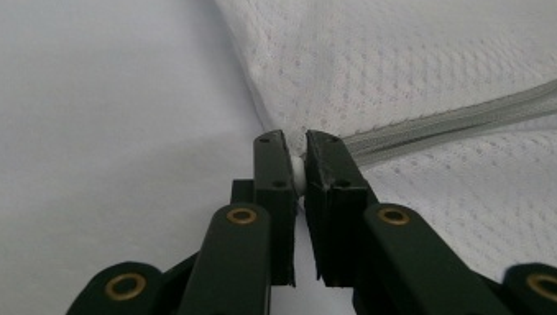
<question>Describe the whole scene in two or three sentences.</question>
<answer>A dark two-jawed gripper reaches in from the bottom of the view and holds something small and white between its jaws. To the upper right lies white mesh fabric with a grey zipper running across it. The rest of the background is a plain, pale surface.</answer>
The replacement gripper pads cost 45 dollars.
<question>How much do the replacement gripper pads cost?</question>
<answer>45 dollars</answer>
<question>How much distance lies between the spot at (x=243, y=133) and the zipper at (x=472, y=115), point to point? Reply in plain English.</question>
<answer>The zipper at (x=472, y=115) lies at a distance from the spot at (x=243, y=133) of about 12.4 centimeters.</answer>
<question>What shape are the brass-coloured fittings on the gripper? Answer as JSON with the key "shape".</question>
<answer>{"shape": "ring"}</answer>
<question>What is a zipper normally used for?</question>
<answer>Opening and closing fabric items</answer>
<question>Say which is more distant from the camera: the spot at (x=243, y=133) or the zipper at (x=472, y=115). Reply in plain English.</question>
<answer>For the spot at (x=243, y=133) versus the zipper at (x=472, y=115), the deeper object is the zipper at (x=472, y=115).</answer>
